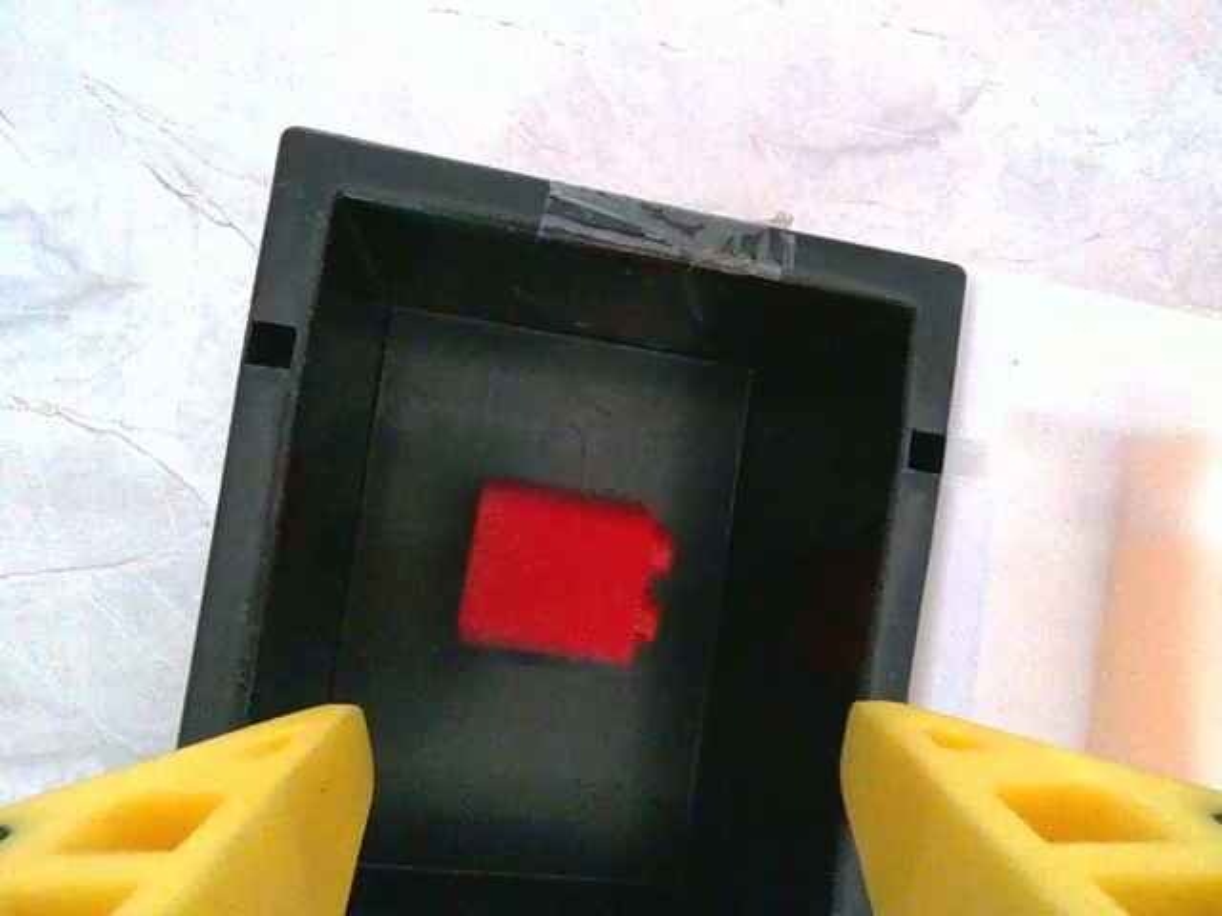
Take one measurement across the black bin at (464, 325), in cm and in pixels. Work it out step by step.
True span ≈ 12.1 cm
Opposite edges: (220, 504), (915, 618)
Span in pixels = √((915 - 220)² + (618 - 504)²) = 704 px
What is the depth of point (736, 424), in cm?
20.6
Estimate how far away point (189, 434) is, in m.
0.186
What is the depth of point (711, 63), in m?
0.209
